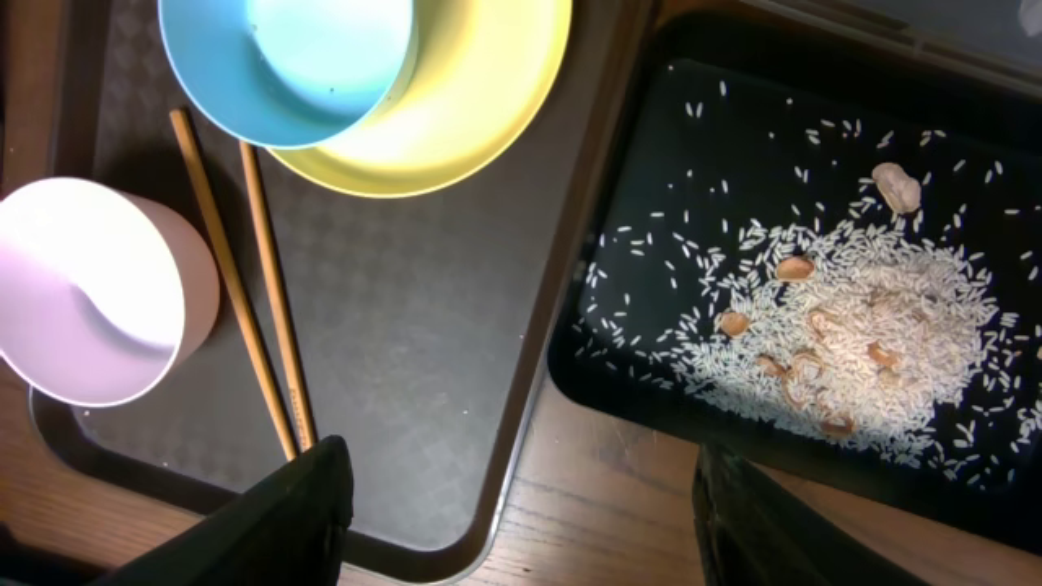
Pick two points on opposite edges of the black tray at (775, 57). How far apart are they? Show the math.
Real size ≈ 20.5 cm
Edge pixels: (788, 470), (920, 68)
Size in the image = √((920 - 788)² + (470 - 68)²) = 423 px
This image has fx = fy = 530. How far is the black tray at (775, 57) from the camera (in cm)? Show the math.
Depth = focal length × real size / size in the image = 530 × 20.5 / 423 = 25.7 cm
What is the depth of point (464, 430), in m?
0.308
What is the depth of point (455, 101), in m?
0.274
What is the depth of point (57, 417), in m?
0.332
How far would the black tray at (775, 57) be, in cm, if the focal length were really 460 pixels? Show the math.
Depth = focal length × real size / size in the image = 460 × 20.5 / 423 = 22.3 cm
